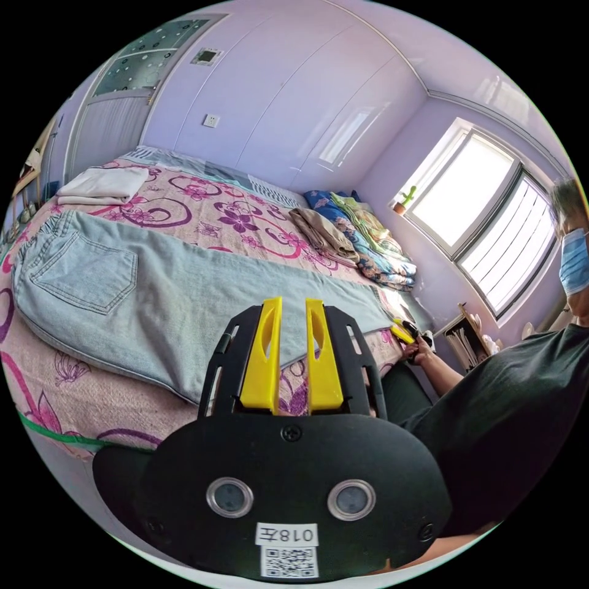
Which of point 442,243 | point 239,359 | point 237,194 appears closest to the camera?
point 239,359

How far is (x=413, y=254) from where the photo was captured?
51.07 inches

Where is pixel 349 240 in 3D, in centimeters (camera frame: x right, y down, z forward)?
(34.0, -38.5, 104.9)

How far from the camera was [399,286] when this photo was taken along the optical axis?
3.803ft

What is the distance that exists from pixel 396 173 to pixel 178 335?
214.0 centimetres

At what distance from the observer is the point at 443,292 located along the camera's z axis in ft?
3.639

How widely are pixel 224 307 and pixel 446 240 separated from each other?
1765 mm

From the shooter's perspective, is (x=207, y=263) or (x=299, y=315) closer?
(x=207, y=263)

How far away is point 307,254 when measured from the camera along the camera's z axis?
2.337 feet

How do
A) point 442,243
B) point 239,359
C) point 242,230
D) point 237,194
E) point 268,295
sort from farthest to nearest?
point 442,243 → point 237,194 → point 242,230 → point 268,295 → point 239,359

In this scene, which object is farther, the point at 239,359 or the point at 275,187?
the point at 275,187

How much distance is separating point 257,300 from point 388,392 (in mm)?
506

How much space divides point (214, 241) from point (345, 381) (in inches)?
19.60

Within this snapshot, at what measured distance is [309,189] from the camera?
1.592 metres

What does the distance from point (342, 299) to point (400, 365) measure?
0.354 metres

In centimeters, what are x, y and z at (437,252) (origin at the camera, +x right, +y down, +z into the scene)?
(118.3, -39.9, 113.8)

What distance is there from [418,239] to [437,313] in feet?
2.158

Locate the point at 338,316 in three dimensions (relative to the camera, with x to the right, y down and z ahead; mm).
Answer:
(26, 10, 104)

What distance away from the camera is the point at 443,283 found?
1.107m

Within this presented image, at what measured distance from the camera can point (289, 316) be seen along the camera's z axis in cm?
39.5

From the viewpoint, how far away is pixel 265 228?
65.8cm

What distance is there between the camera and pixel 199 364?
0.209 m

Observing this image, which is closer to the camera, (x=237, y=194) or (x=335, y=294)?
(x=335, y=294)
